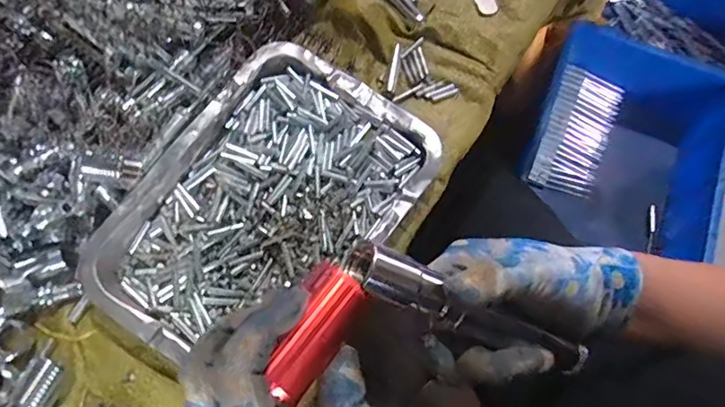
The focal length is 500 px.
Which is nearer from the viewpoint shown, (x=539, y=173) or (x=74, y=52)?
(x=74, y=52)

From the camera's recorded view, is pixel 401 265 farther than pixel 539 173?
No

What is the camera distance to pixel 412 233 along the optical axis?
40.9cm

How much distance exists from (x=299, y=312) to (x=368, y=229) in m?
0.18

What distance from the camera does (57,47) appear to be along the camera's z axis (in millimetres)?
397

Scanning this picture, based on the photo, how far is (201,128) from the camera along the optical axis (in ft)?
1.30

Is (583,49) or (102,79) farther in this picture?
(583,49)

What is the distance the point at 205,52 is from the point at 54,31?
0.374 feet

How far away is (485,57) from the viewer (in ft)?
1.50

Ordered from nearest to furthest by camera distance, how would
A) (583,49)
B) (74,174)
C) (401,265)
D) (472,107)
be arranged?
(401,265) < (74,174) < (472,107) < (583,49)

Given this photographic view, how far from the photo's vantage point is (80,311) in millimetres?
379

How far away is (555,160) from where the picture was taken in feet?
3.04

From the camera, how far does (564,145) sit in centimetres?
93.1

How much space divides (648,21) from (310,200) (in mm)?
1208

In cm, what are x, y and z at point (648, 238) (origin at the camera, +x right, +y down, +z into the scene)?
(50.3, 6.2, 88.0)

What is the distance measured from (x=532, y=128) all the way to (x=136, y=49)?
24.56 inches

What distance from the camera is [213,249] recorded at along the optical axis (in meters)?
0.38

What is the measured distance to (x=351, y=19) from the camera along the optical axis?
45.1cm

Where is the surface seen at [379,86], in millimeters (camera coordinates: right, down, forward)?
(15, -105, 447)

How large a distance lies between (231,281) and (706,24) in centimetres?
135.4

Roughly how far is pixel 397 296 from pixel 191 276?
19.3cm

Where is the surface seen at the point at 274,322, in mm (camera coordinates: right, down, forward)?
(-37, 50, 210)

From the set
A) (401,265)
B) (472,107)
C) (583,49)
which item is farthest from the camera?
(583,49)
